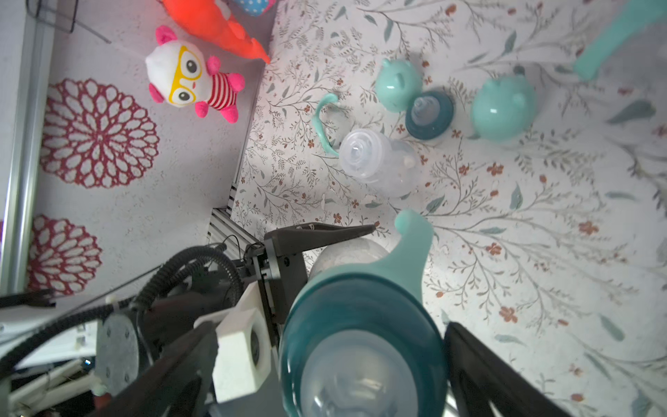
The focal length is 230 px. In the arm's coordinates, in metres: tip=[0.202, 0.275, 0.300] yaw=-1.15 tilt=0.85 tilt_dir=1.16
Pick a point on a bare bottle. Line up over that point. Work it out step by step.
Bare bottle: pixel (378, 162)
Where the gripper would land: (332, 337)
Offset right in the picture ≈ -0.051 m (measured parallel to the ground, though from here the point appears right of the landing spot)
Offset up in the picture ≈ 0.114 m
Picture right, in the arm's axes = (cos(yaw), sin(yaw)) = (cos(-1.15), sin(-1.15)) = (0.408, -0.913)
Picture up, in the arm's axes = (-sin(yaw), cos(yaw)) = (0.913, 0.408)
Move = offset right × picture right + offset up × picture up = -0.051 × (0.408, -0.913) + 0.114 × (0.913, 0.408) = (0.083, 0.093) m
Goal = tip + move = (0.202, 0.275) + (0.083, 0.093) = (0.285, 0.368) m
Distance to move = √(0.083² + 0.093²) = 0.125 m
Lined up before the move (within 0.02 m)? 0.125 ≥ 0.02, so no
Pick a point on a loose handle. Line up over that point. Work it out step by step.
Loose handle: pixel (319, 127)
Where the gripper would land: (332, 337)
Offset right in the picture ≈ -0.192 m
Offset up in the picture ≈ 0.213 m
Picture right, in the arm's axes = (cos(yaw), sin(yaw)) = (cos(-1.15), sin(-1.15)) = (0.408, -0.913)
Picture up, in the arm's axes = (-sin(yaw), cos(yaw)) = (0.913, 0.408)
Move = offset right × picture right + offset up × picture up = -0.192 × (0.408, -0.913) + 0.213 × (0.913, 0.408) = (0.116, 0.262) m
Goal = tip + move = (0.202, 0.275) + (0.116, 0.262) = (0.318, 0.537) m
Distance to move = √(0.116² + 0.262²) = 0.287 m
Lined up before the move (within 0.02 m)? 0.287 ≥ 0.02, so no
